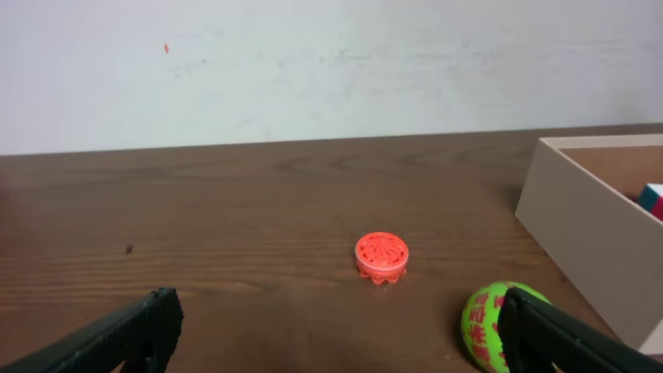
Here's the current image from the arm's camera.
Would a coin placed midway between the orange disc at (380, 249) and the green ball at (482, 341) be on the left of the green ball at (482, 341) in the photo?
yes
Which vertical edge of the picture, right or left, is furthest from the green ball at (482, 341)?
left
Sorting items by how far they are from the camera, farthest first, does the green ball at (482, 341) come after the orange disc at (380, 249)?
yes
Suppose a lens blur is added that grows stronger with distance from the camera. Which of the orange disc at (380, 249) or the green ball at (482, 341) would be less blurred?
the green ball
